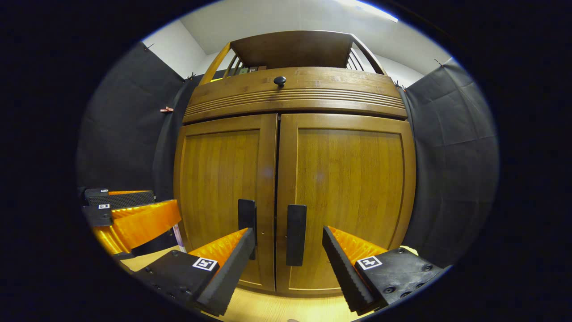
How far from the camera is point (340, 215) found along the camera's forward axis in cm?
22.1

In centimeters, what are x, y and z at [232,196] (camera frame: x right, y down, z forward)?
(-10.5, 7.0, 25.6)

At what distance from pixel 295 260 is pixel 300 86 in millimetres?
387

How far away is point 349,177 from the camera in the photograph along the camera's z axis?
0.225m

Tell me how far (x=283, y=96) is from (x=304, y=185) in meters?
0.204

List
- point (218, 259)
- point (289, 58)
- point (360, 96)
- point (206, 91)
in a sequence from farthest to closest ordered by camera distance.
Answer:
point (289, 58) > point (206, 91) > point (360, 96) > point (218, 259)

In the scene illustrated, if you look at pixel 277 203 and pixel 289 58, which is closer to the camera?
pixel 277 203

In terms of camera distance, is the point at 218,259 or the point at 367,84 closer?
the point at 218,259

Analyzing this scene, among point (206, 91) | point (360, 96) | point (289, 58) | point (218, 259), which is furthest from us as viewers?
point (289, 58)

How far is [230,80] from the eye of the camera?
30.2 cm

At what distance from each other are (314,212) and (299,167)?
0.303ft

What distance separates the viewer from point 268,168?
0.828 ft

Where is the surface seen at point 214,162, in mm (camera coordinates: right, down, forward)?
(-151, -5, 269)

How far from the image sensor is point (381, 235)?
20.0 centimetres

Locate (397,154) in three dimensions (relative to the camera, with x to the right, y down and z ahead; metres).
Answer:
(0.208, -0.022, 0.210)

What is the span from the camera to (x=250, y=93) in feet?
0.922

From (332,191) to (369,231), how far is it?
119mm

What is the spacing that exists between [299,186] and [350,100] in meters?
0.217

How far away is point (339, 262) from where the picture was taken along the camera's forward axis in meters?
0.078

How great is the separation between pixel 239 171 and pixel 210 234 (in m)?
0.187

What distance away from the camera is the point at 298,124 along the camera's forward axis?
0.249m

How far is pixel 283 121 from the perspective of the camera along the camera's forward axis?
0.254 m

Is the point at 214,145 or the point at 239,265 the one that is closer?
the point at 239,265
